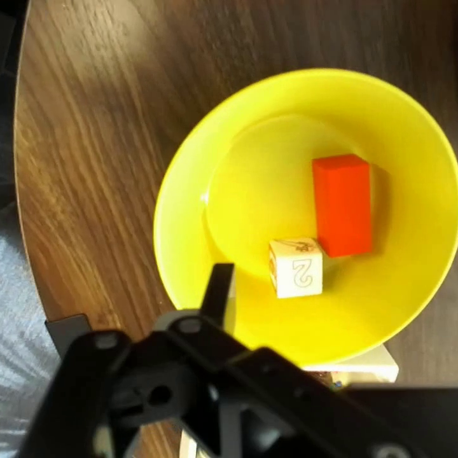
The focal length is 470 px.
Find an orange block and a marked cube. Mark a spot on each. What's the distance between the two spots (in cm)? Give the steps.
Orange block: pixel (341, 170), depth ≈ 28.1 cm
Marked cube: pixel (296, 255), depth ≈ 29.9 cm
Offset in the image plane ≈ 5.8 cm
Depth offset = 29.9 - 28.1 = 1.8 cm
Distance = √(offset in the image plane² + depth offset²) = √(5.8² + 1.8²) = 6.1 cm
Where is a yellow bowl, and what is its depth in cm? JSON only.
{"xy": [307, 115], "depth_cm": 29.4}
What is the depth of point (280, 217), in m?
0.320
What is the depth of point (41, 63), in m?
0.265
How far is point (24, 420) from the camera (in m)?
1.107
